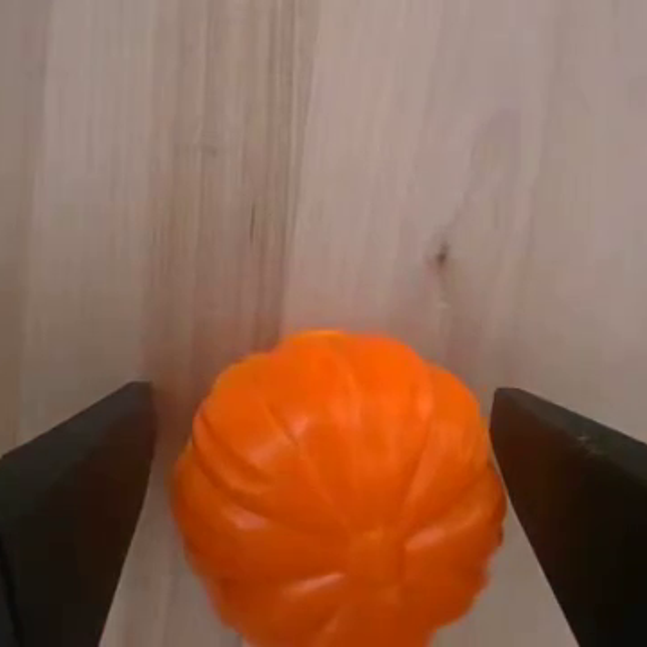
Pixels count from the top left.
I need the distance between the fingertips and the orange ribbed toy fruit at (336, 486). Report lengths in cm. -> 3.4 cm
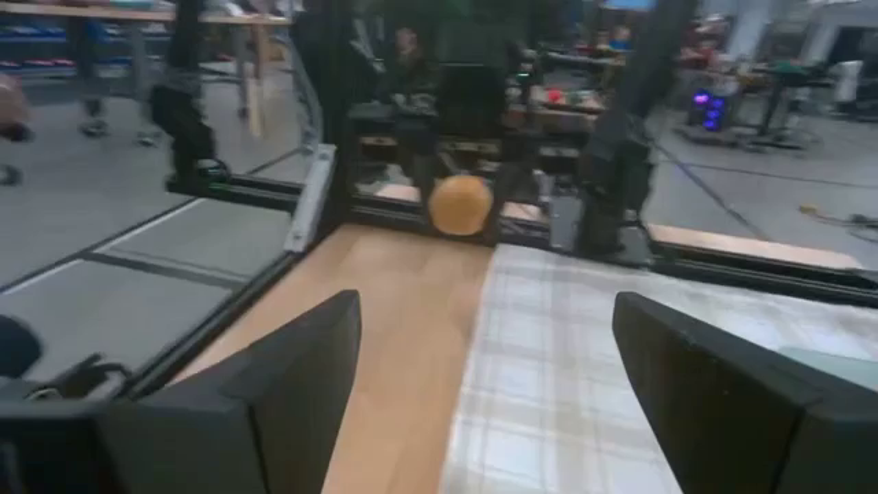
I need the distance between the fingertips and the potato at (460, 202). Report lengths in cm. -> 20.8 cm
